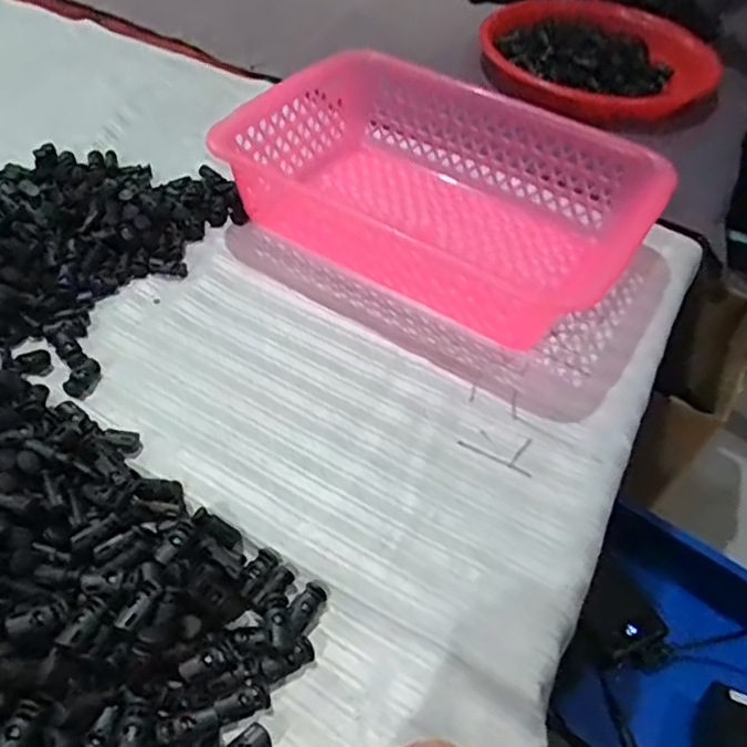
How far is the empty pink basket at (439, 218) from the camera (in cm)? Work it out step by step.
Edge pixels: (247, 100), (622, 274)
Physical size ≈ 31.6 cm
Size in the image = √((622 - 247)² + (274 - 100)²) = 413 px
Focal length ≈ 680 px
Distance = focal length · physical size / size in the image = 680 · 31.6 / 413 = 52.0 cm
